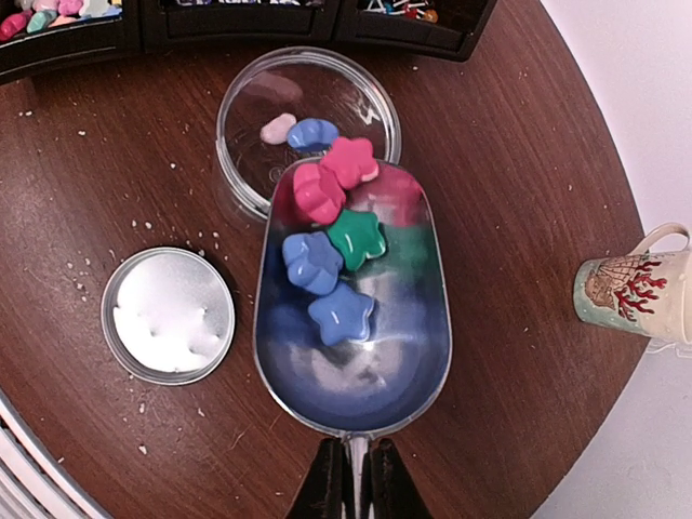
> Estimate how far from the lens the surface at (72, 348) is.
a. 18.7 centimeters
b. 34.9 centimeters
a
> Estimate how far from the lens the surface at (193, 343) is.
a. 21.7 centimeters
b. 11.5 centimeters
a
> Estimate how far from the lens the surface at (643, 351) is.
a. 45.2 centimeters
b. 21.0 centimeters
a
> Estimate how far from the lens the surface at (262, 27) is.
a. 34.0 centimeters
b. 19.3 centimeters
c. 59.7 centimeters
b
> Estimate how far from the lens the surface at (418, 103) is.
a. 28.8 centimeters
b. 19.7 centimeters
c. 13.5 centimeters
a
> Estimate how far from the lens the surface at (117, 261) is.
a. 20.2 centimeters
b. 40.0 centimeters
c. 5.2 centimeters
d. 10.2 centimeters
a
